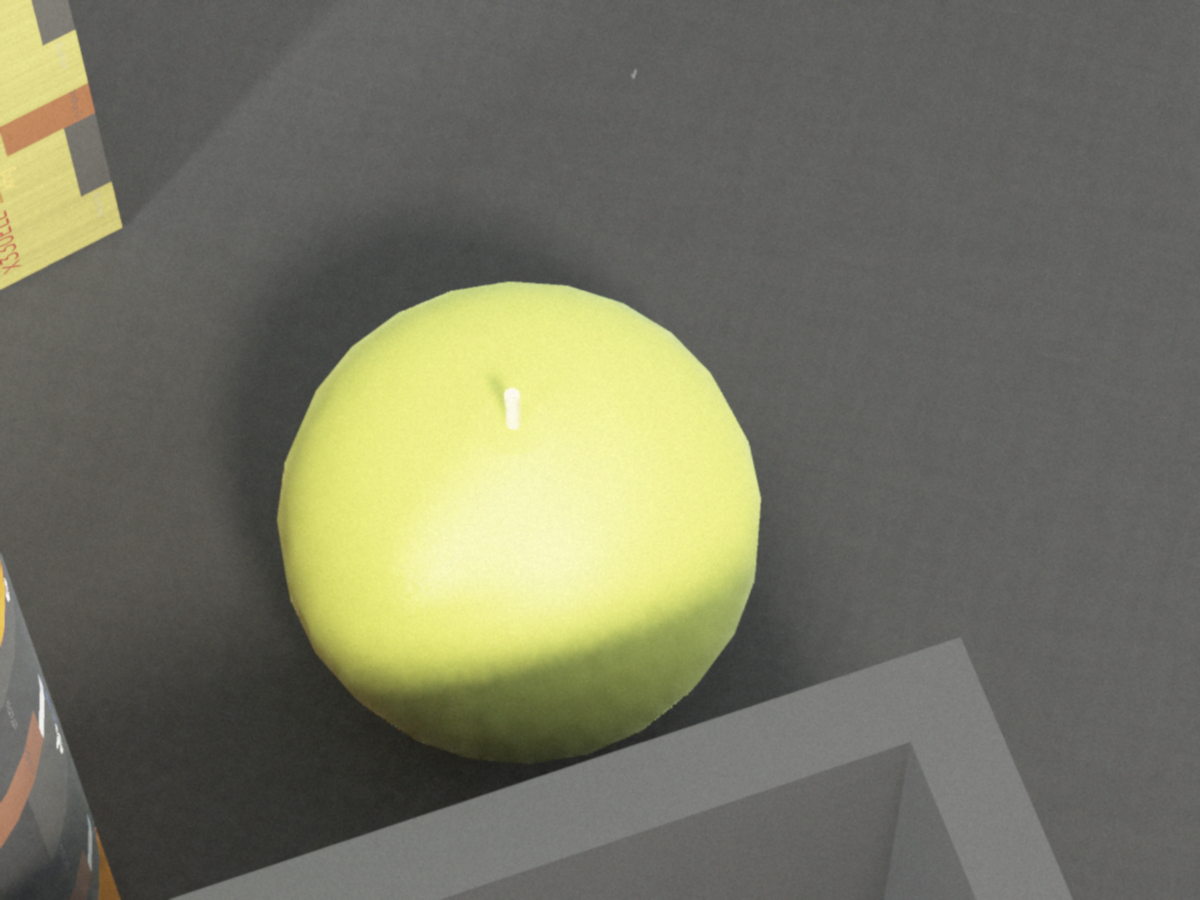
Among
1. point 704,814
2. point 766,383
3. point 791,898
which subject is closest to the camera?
point 704,814

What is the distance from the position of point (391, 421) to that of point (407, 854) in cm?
10.5

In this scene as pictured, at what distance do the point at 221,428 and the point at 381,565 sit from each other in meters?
0.10

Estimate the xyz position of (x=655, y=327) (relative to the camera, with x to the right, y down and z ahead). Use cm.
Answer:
(1.0, -2.1, 68.2)

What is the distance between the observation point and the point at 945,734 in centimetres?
58.4

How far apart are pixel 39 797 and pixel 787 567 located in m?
0.18

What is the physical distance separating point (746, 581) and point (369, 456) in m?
0.07

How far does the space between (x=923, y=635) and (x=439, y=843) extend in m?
0.17

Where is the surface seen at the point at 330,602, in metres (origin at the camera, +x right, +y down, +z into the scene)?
(-0.045, 0.026, 0.665)

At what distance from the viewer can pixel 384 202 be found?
0.76 metres

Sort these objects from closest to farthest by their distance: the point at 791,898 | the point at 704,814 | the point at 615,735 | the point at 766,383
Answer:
the point at 704,814, the point at 791,898, the point at 615,735, the point at 766,383

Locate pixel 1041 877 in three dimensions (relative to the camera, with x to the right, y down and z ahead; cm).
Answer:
(6.4, 6.2, 57.4)

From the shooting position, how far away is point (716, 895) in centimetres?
61.4

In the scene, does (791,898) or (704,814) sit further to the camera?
(791,898)

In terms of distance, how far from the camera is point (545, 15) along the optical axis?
78.1cm

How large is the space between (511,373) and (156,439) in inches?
4.18

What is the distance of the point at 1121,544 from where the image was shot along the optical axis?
729mm

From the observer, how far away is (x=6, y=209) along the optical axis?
73.2cm

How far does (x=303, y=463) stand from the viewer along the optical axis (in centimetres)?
67.2

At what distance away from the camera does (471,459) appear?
0.65m

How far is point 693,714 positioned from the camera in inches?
28.15

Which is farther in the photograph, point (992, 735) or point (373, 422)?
point (373, 422)

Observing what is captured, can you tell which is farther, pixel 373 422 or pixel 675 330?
pixel 675 330
